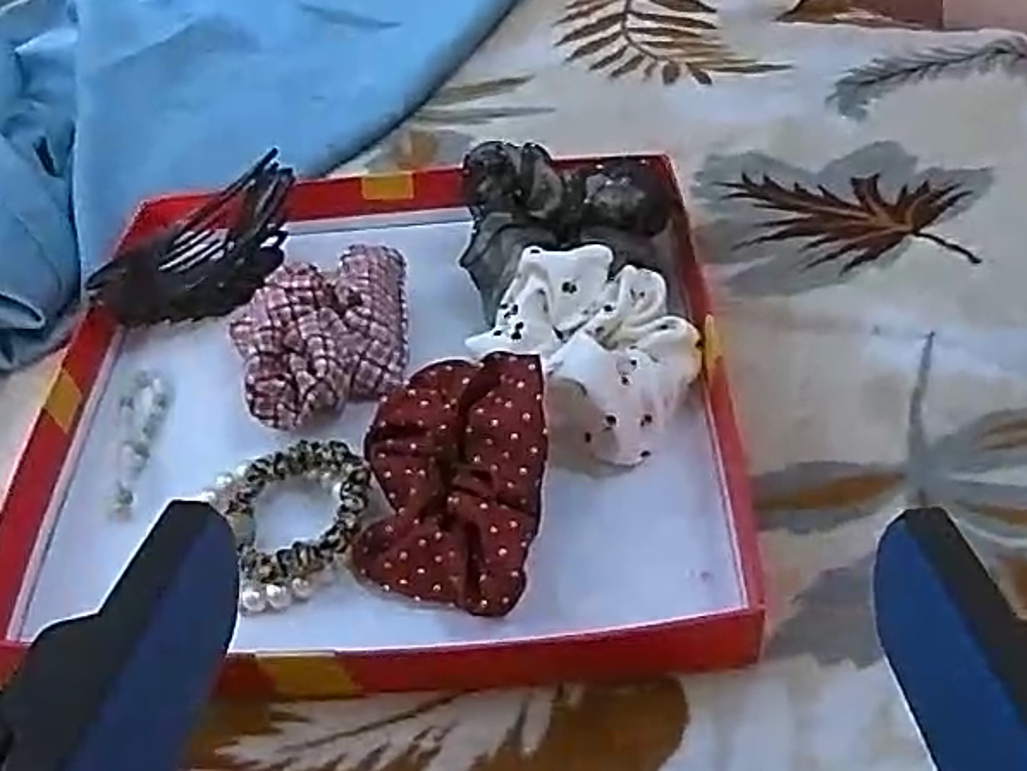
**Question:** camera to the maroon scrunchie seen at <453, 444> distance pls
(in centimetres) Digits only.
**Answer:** 34.2

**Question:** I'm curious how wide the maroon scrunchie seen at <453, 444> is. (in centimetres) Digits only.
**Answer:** 5.8

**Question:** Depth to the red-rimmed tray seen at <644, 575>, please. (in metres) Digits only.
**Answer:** 0.334

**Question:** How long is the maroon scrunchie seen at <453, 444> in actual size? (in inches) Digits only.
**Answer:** 3.3

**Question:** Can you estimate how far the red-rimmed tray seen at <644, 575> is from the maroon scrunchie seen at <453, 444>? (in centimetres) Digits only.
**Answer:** 7.6

